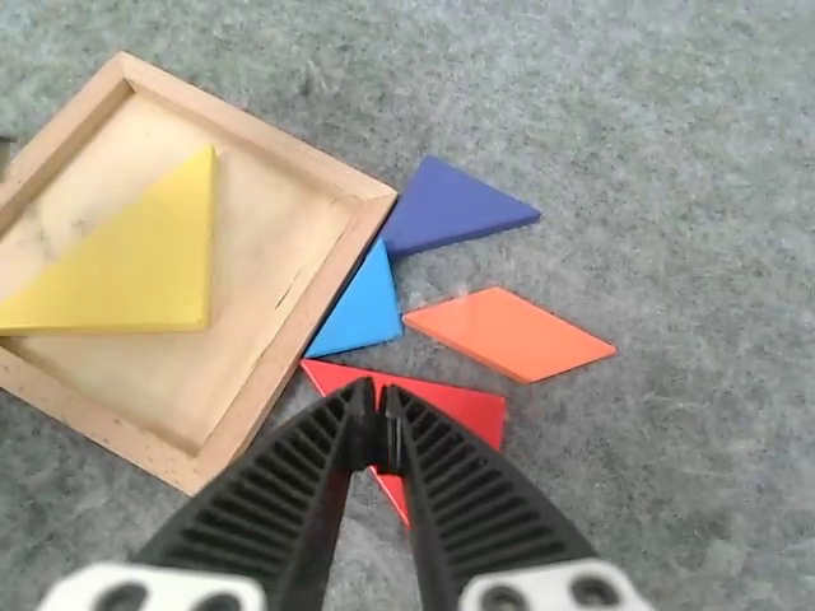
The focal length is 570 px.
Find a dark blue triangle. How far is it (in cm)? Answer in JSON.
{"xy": [452, 204], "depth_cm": 21.1}
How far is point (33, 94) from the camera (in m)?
0.220
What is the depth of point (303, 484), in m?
0.097
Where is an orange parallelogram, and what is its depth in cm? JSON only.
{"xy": [510, 332], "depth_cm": 19.5}
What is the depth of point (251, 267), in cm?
20.1
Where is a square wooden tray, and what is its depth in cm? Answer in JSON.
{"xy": [254, 140], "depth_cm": 21.5}
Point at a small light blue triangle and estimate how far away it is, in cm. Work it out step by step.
Pixel: (362, 312)
Edge pixels: (341, 295), (401, 333)
Apparent span = √((401 - 341)² + (333 - 295)²) = 71 px
True span ≈ 2.4 cm
Depth = focal length · true span / apparent span = 570 · 2.4 / 71 = 19.3 cm
